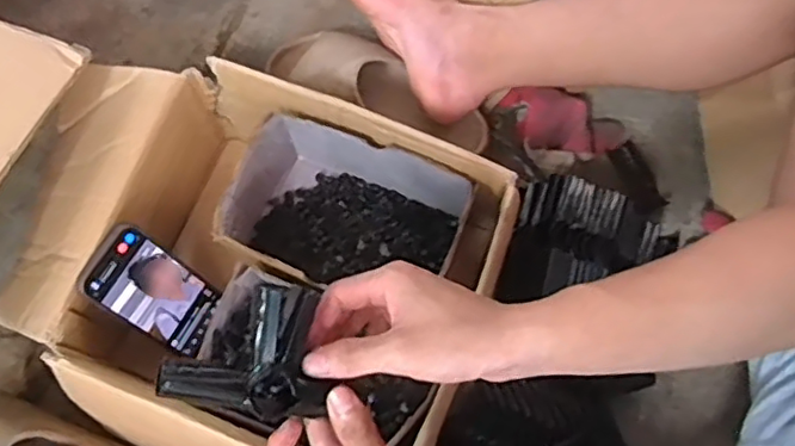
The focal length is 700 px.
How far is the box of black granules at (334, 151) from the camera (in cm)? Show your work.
Edges: (248, 146), (462, 230)
Physical size across the view ≈ 22.1 cm
Size in pixels = √((462 − 248)² + (230 − 146)²) = 230 px
Distance from the camera = focal length × physical size ÷ size in pixels = 700 × 22.1 ÷ 230 = 67.3 cm
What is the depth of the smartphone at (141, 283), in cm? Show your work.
Edges: (94, 253), (209, 322)
Physical size across the view ≈ 12.2 cm
Size in pixels = √((209 − 94)² + (322 − 253)²) = 134 px
Distance from the camera = focal length × physical size ÷ size in pixels = 700 × 12.2 ÷ 134 = 63.7 cm
